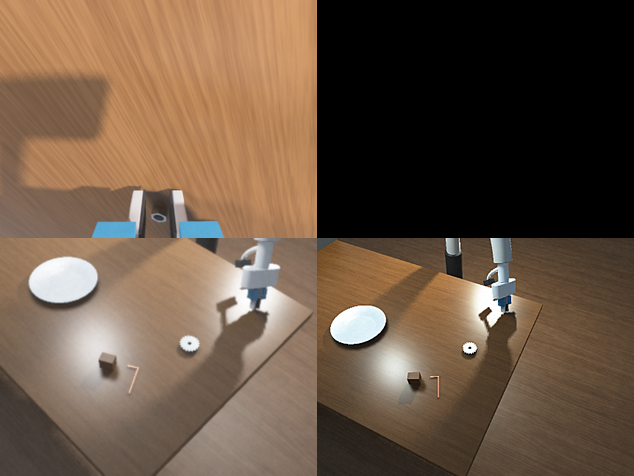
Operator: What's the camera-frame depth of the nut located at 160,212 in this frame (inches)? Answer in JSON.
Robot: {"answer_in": 5.0}
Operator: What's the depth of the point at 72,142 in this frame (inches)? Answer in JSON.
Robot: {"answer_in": 4.4}
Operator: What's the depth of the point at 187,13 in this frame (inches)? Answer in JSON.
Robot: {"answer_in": 2.5}
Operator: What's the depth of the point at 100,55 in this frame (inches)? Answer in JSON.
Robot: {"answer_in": 3.0}
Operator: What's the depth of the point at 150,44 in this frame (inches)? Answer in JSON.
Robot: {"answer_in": 2.8}
